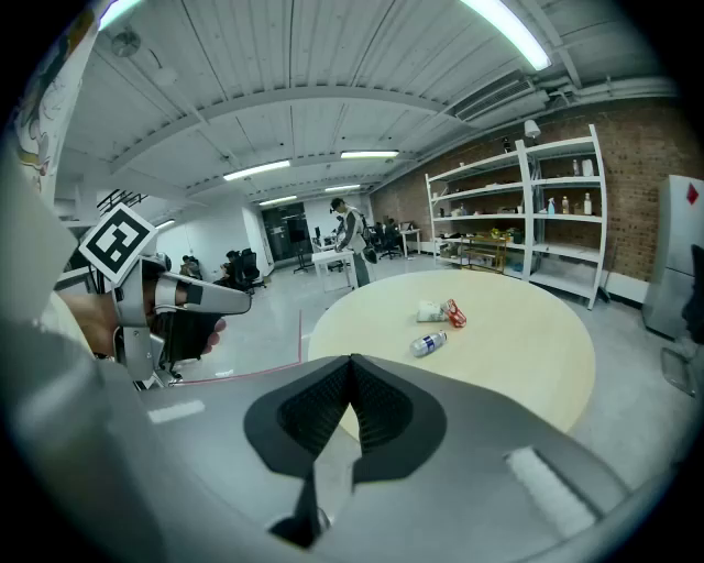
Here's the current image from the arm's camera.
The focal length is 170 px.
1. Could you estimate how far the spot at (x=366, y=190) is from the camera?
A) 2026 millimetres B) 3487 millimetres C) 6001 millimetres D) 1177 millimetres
C) 6001 millimetres
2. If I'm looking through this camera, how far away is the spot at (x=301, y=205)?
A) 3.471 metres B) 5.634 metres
B) 5.634 metres
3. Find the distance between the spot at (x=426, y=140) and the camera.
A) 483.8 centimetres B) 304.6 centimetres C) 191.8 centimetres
B) 304.6 centimetres
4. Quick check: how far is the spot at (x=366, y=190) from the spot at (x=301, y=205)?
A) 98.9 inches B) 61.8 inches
A) 98.9 inches
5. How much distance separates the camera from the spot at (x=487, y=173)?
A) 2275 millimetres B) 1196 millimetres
A) 2275 millimetres
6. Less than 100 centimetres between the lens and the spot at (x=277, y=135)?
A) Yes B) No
B) No
